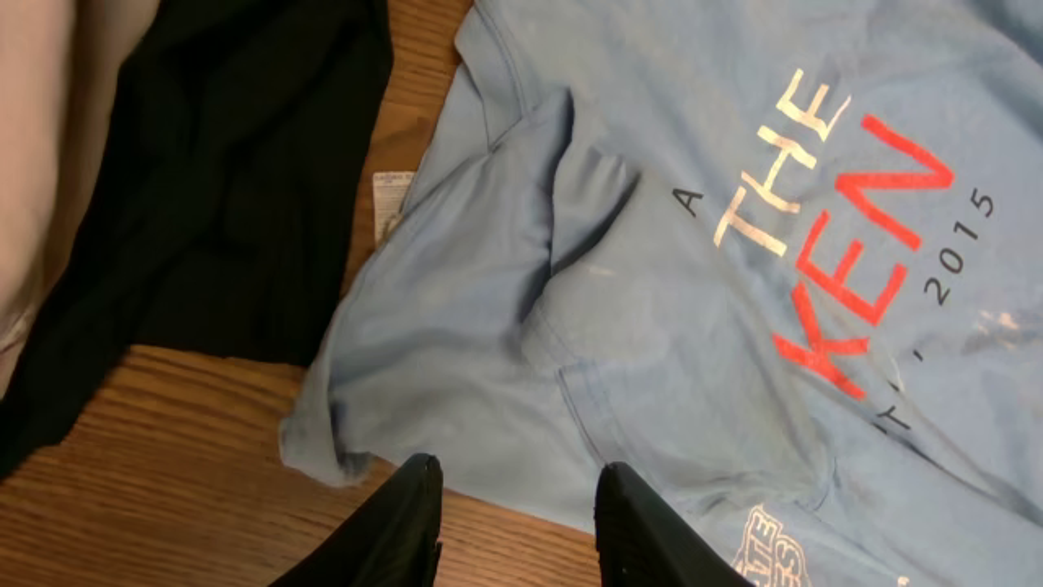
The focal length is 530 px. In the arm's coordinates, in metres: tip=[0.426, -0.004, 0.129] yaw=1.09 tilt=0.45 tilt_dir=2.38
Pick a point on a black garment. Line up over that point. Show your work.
Black garment: pixel (204, 274)
Spot straight below the gripper: (478, 365)
Gap right in the picture: about -0.102 m
Gap up in the picture: about 0.038 m
Picture right, in the arm's axes = (cos(yaw), sin(yaw)) = (cos(1.09), sin(1.09)) = (0.462, 0.887)
Picture up, in the arm's axes = (-sin(yaw), cos(yaw)) = (-0.887, 0.462)
Move = gap right * picture right + gap up * picture up = -0.102 * (0.462, 0.887) + 0.038 * (-0.887, 0.462) = (-0.081, -0.073) m
Goal = tip + move = (0.426, -0.004) + (-0.081, -0.073) = (0.345, -0.077) m
Length of the move = sqrt((-0.081)^2 + (-0.073)^2) = 0.109 m
Lined up before the move (within 0.02 m)? 0.109 >= 0.02, so no
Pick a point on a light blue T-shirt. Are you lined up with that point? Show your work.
Light blue T-shirt: pixel (701, 282)
Spot straight below the gripper: (478, 365)
Gap right in the picture: about 0.100 m
Gap up in the picture: about 0.036 m
Picture right, in the arm's axes = (cos(yaw), sin(yaw)) = (cos(1.09), sin(1.09)) = (0.462, 0.887)
Picture up, in the arm's axes = (-sin(yaw), cos(yaw)) = (-0.887, 0.462)
Move = gap right * picture right + gap up * picture up = 0.100 * (0.462, 0.887) + 0.036 * (-0.887, 0.462) = (0.014, 0.105) m
Goal = tip + move = (0.426, -0.004) + (0.014, 0.105) = (0.440, 0.101) m
Length of the move = sqrt(0.014^2 + 0.105^2) = 0.106 m
Lined up (within 0.02 m)? 0.106 >= 0.02, so no
